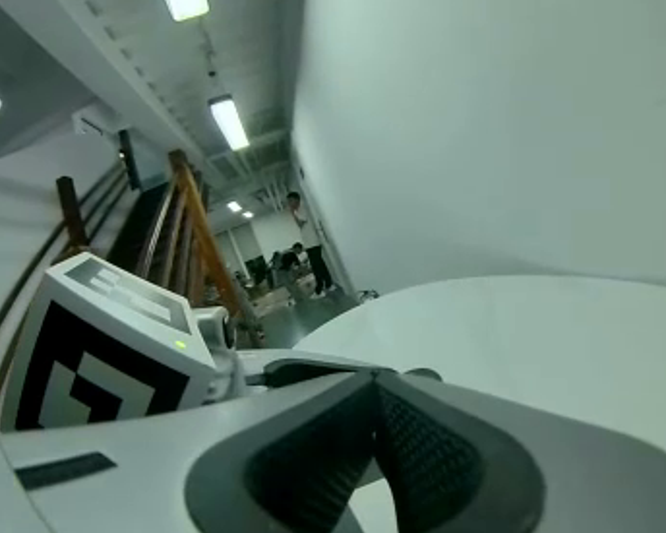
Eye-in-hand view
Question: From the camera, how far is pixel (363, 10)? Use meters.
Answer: 0.710 m

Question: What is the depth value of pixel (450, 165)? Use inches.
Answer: 26.9 in

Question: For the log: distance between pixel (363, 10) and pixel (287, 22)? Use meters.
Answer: 1.110 m

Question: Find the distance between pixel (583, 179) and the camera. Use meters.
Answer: 0.346 m

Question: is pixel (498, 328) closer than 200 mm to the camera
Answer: no

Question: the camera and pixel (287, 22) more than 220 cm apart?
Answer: no

